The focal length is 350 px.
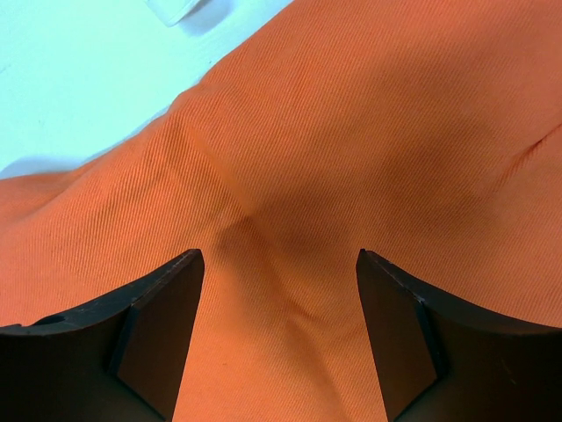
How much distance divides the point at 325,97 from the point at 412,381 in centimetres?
10.1

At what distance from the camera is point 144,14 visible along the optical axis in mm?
167

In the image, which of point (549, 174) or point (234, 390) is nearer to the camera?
point (549, 174)

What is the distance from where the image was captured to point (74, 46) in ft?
0.573

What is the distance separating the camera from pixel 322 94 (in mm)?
135

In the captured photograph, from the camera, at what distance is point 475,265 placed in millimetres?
154

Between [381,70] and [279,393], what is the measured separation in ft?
0.530

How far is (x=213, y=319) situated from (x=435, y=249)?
109mm

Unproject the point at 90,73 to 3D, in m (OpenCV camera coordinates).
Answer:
(-0.096, -0.070, 0.177)

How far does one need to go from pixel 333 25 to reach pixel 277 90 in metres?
0.033

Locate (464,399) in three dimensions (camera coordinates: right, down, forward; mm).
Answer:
(35, 36, 65)

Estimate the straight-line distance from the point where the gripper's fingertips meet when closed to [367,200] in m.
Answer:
0.046

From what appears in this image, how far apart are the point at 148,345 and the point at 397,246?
0.359ft

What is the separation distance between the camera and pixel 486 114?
14.0cm

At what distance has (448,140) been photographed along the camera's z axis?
0.142m

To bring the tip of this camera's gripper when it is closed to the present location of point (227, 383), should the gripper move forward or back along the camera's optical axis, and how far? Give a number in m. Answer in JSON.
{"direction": "forward", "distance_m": 0.033}

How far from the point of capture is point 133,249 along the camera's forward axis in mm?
161

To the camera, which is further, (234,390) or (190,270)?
(234,390)

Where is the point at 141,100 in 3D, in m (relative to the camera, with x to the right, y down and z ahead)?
(-0.070, -0.056, 0.177)

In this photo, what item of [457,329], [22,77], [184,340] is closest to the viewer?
[457,329]

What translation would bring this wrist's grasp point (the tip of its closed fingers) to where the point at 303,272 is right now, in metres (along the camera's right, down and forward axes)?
(0.012, 0.009, 0.013)

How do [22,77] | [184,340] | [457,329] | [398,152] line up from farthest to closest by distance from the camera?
[22,77]
[398,152]
[184,340]
[457,329]

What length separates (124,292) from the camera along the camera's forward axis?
0.095 m

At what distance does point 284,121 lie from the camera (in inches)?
5.42

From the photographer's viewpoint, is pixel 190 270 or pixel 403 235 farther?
pixel 403 235

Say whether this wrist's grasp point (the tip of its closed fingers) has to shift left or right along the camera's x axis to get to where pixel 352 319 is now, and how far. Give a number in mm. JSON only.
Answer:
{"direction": "right", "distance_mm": 35}

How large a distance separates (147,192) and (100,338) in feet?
0.310
